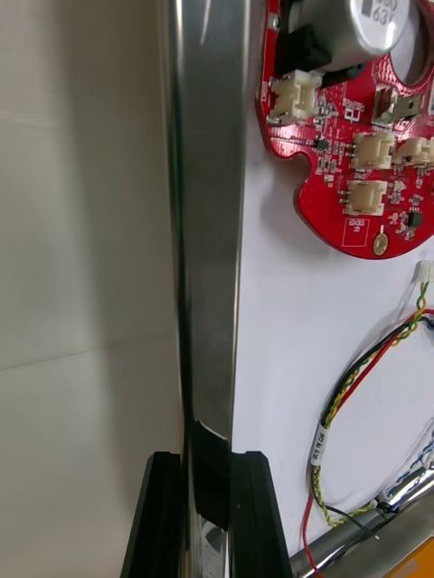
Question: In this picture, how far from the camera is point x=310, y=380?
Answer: 182 millimeters.

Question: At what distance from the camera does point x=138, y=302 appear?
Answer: 122 millimeters from the camera.

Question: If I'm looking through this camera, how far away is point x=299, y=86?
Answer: Close to 100 millimeters.

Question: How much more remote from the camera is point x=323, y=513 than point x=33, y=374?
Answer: 140 millimeters, approximately.

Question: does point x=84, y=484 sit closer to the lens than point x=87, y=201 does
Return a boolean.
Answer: False

